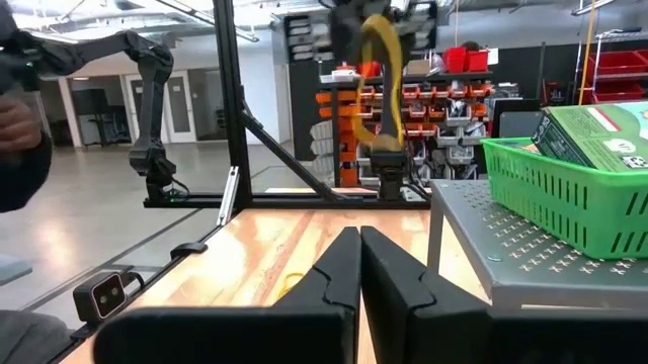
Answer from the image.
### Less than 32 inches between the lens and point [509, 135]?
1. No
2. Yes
1.

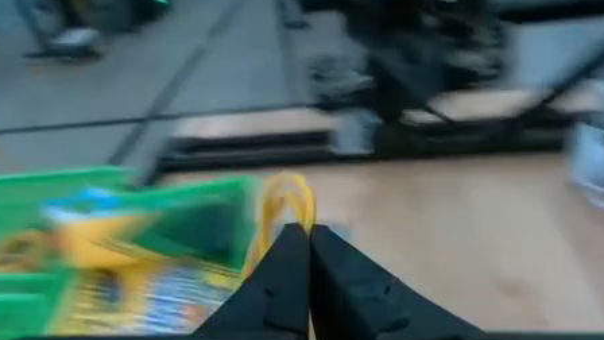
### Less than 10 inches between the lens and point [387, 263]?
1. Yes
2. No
2.

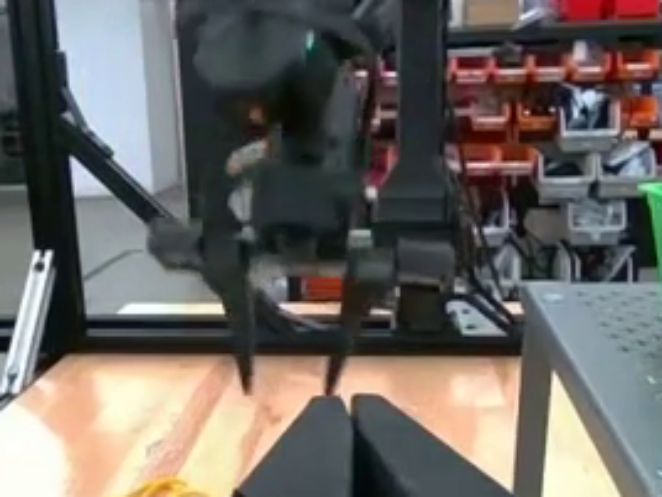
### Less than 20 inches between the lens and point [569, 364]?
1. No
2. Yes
2.

